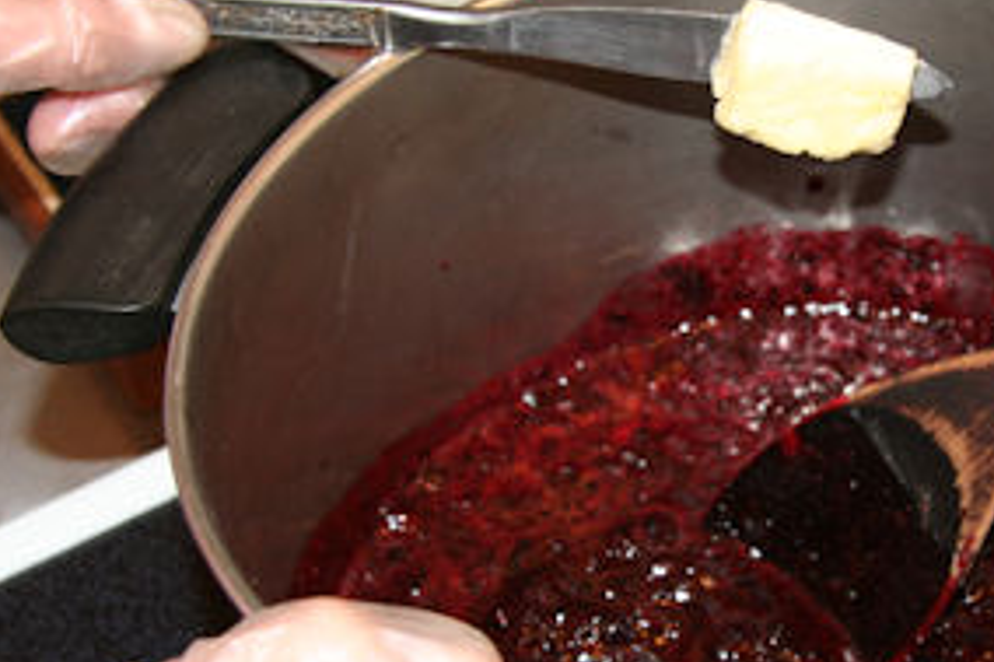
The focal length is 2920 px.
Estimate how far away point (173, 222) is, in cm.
58.4
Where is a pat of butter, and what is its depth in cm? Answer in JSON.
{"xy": [810, 82], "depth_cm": 61.6}
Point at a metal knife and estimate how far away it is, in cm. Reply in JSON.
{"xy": [495, 33], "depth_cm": 62.1}
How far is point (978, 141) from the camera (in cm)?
70.4
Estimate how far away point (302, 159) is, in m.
0.613
